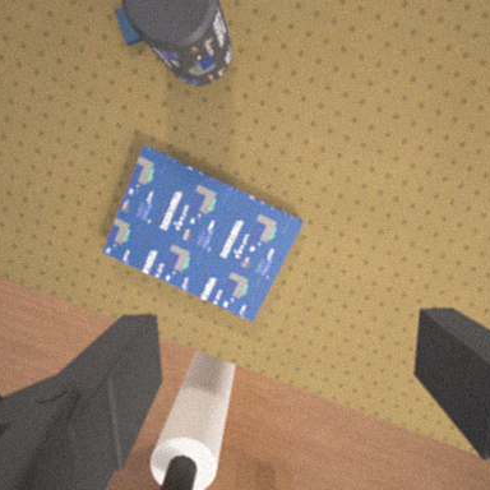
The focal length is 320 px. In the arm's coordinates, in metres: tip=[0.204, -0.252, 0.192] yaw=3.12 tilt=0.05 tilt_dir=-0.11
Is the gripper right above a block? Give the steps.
Block: pixel (125, 28)
Where the gripper would land: (274, 224)
Error right in the picture ≈ -0.157 m
Error up in the picture ≈ 0.208 m
Picture right, in the arm's axes = (cos(yaw), sin(yaw)) = (cos(3.12), sin(3.12)) = (-1.000, 0.022)
Picture up, in the arm's axes = (-sin(yaw), cos(yaw)) = (-0.022, -1.000)
Move = error right × picture right + error up × picture up = -0.157 × (-1.000, 0.022) + 0.208 × (-0.022, -1.000) = (0.152, -0.211) m
Goal = tip + move = (0.204, -0.252) + (0.152, -0.211) = (0.356, -0.463) m
Distance to move = √(0.152² + (-0.211)²) = 0.260 m
Lined up (within 0.02 m)? 0.260 ≥ 0.02, so no
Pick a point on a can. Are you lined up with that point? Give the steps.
Can: pixel (184, 36)
Where the gripper would land: (274, 224)
Error right in the picture ≈ -0.071 m
Error up in the picture ≈ 0.159 m
Picture right, in the arm's axes = (cos(yaw), sin(yaw)) = (cos(3.12), sin(3.12)) = (-1.000, 0.022)
Picture up, in the arm's axes = (-sin(yaw), cos(yaw)) = (-0.022, -1.000)
Move = error right × picture right + error up × picture up = -0.071 × (-1.000, 0.022) + 0.159 × (-0.022, -1.000) = (0.068, -0.161) m
Goal = tip + move = (0.204, -0.252) + (0.068, -0.161) = (0.272, -0.413) m
Distance to move = √(0.068² + (-0.161)²) = 0.175 m
Lined up (within 0.02 m)? 0.175 ≥ 0.02, so no
